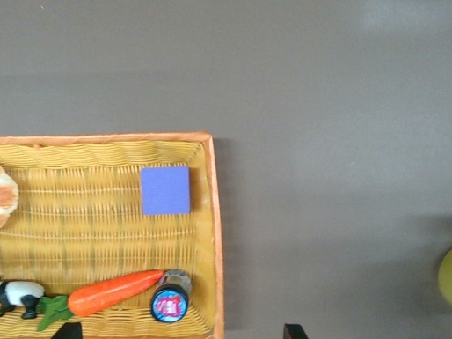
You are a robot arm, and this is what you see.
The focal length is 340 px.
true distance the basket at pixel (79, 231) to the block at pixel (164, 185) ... 16 cm
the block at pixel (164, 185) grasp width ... 6 cm
